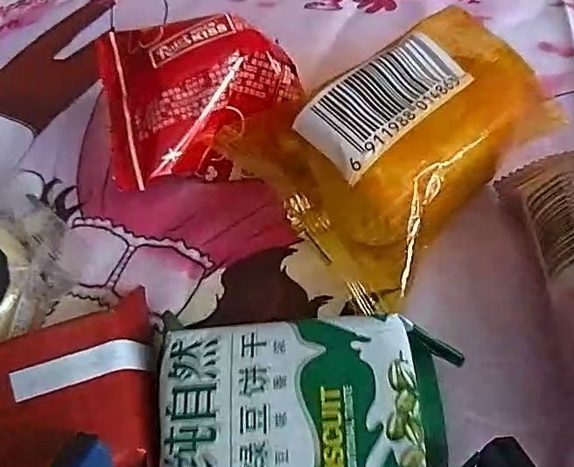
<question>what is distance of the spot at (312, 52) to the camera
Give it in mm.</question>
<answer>226 millimeters</answer>
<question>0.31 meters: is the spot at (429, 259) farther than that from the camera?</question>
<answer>No</answer>
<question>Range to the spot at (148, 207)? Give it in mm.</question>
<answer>185 millimeters</answer>
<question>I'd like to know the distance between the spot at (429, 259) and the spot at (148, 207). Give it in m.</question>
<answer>0.097 meters</answer>
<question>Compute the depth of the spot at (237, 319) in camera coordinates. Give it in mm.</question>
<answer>156 millimeters</answer>
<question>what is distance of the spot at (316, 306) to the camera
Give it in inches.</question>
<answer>6.1 inches</answer>
